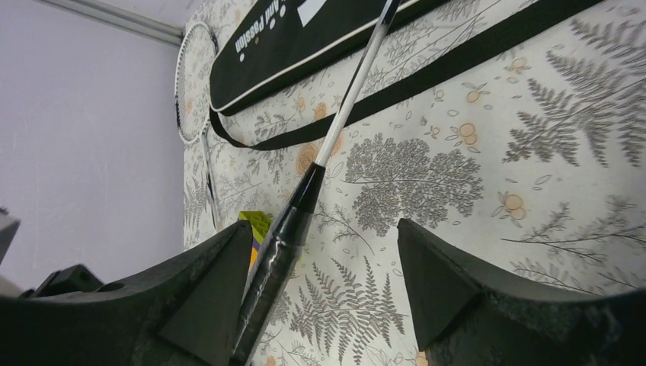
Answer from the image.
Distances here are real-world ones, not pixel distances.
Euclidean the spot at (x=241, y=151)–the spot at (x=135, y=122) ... 36cm
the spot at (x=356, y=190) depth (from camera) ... 31cm
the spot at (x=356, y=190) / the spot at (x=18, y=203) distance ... 60cm
